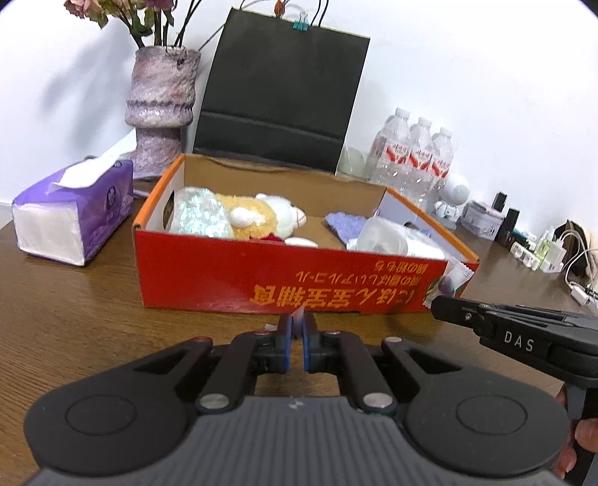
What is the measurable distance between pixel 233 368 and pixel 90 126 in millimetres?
684

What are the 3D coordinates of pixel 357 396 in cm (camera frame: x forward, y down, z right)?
(6.1, 3.5, 1.5)

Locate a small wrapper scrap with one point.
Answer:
(299, 313)

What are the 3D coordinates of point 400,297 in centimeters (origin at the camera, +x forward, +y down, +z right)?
(25.0, 4.4, 9.8)

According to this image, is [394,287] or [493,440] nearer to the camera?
[493,440]

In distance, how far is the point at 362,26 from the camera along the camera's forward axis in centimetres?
43.7

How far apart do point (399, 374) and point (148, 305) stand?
18.8cm

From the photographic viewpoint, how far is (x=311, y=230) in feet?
1.281

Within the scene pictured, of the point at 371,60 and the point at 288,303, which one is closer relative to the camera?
the point at 288,303

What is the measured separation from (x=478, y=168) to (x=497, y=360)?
60.5 cm

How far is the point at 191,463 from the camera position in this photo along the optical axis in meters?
0.037

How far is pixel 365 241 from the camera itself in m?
0.263

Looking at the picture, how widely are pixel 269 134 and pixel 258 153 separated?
0.124 ft

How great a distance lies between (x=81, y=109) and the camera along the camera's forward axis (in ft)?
1.441

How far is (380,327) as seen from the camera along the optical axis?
24.2cm

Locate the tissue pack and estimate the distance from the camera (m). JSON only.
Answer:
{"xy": [75, 221], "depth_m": 0.183}

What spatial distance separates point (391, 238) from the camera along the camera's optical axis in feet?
0.781

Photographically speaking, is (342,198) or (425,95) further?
(425,95)

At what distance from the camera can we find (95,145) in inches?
19.34
